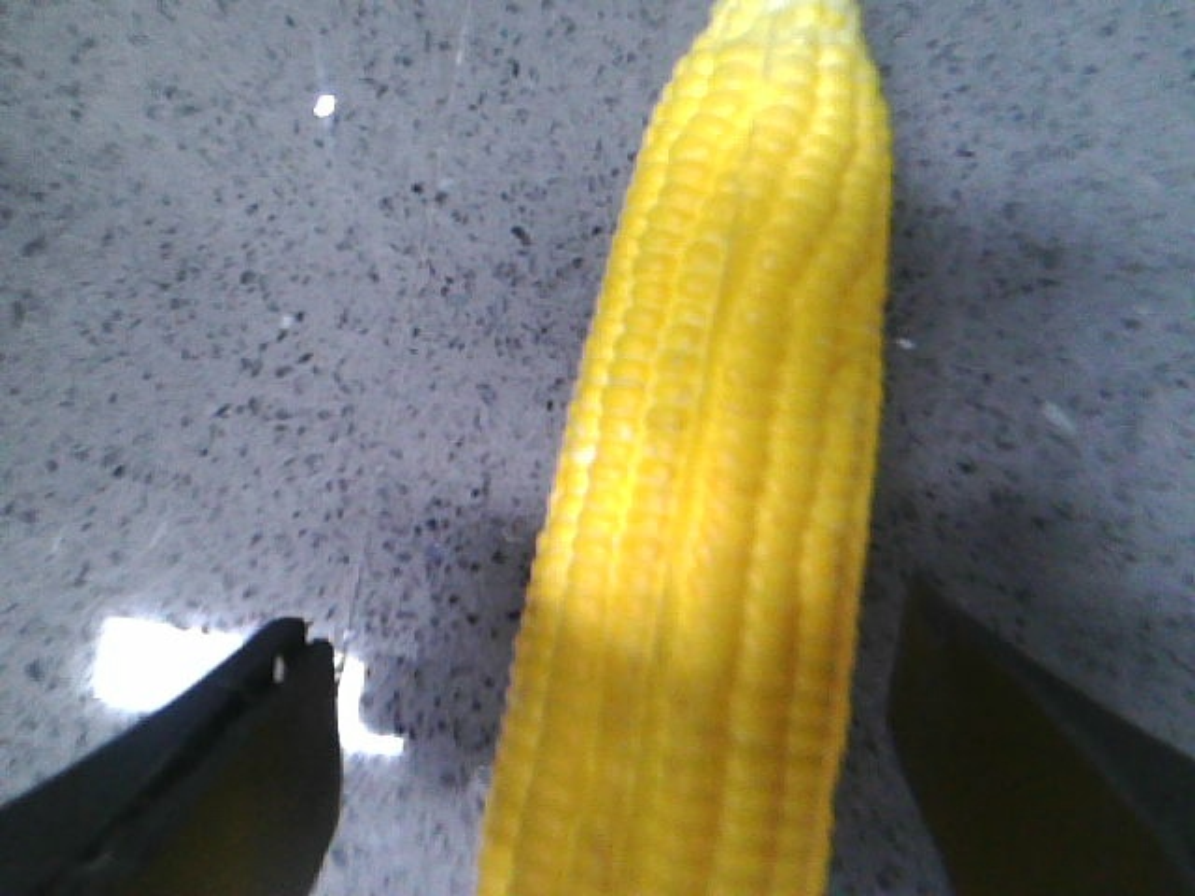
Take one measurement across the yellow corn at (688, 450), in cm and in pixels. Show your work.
True size ≈ 4.5 cm
Edge pixels: (567, 434), (872, 476)
Size in pixels = √((872 − 567)² + (476 − 434)²) = 308 px
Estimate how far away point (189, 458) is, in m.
0.173
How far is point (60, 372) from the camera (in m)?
0.176
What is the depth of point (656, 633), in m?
0.120
